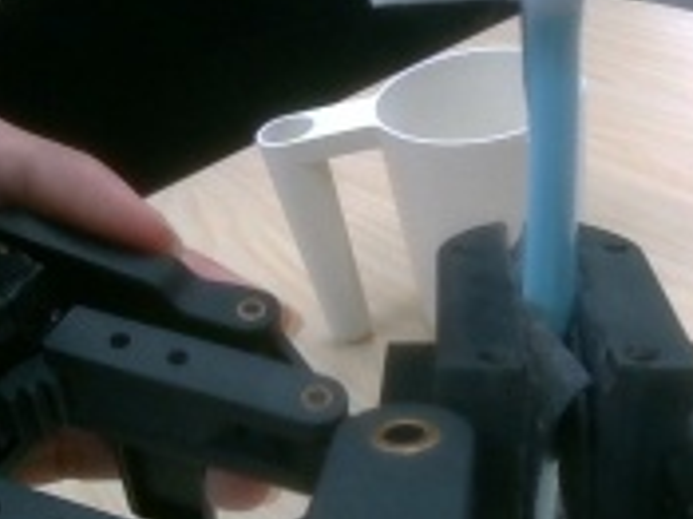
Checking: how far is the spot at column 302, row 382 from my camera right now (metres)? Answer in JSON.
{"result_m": 0.140}
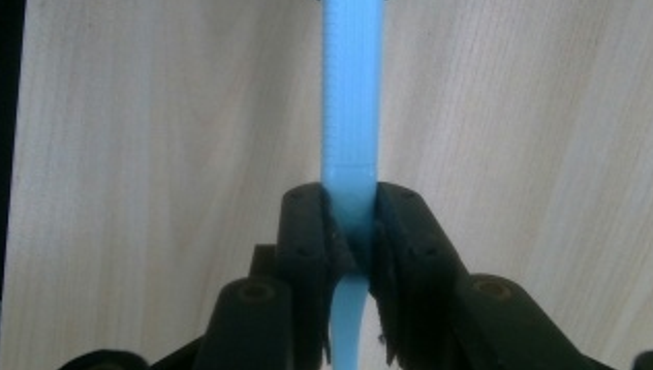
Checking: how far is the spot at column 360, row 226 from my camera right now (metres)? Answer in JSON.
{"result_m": 0.093}
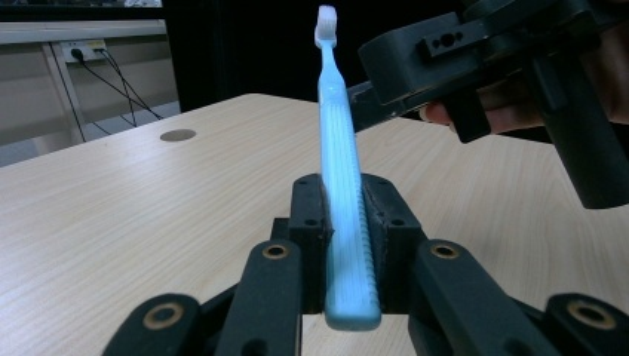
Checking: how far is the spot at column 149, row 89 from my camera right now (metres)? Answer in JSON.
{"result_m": 1.613}
